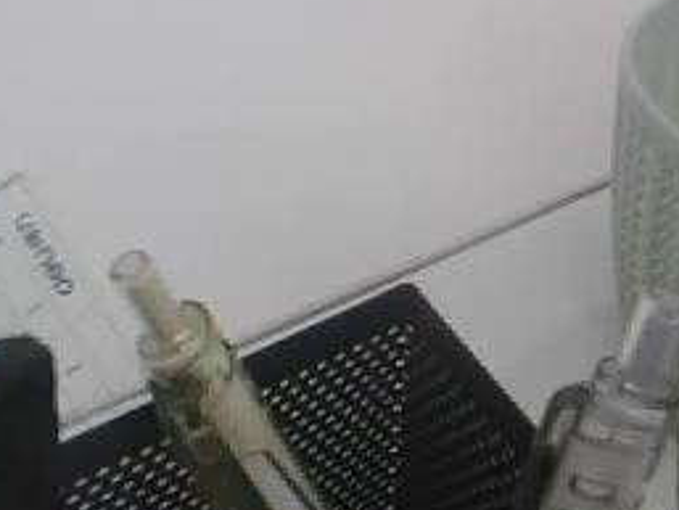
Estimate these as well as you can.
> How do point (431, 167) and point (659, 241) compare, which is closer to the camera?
point (659, 241)
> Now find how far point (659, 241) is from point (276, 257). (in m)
0.12 m
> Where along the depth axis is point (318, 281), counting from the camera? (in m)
0.34 m
